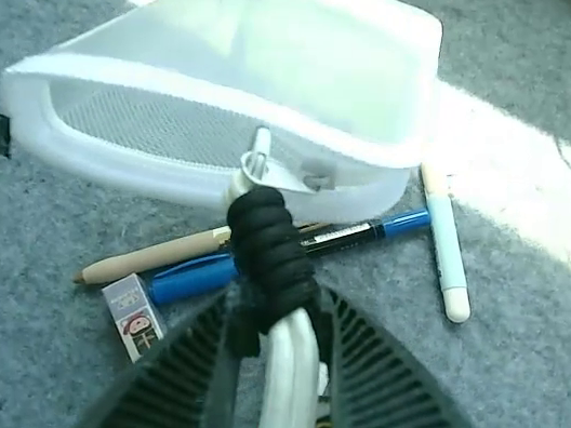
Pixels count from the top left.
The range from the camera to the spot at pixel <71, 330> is 23.1 cm.
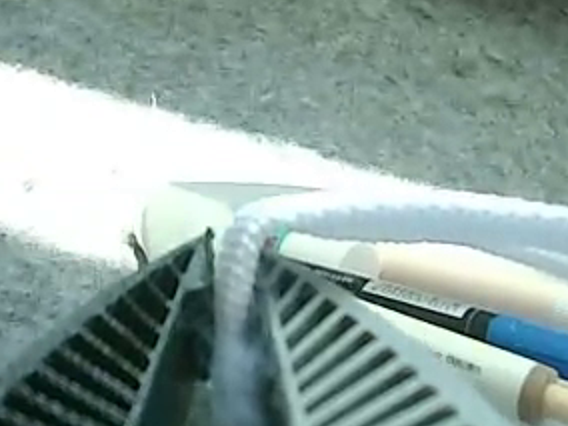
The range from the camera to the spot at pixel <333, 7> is 43.2 cm.
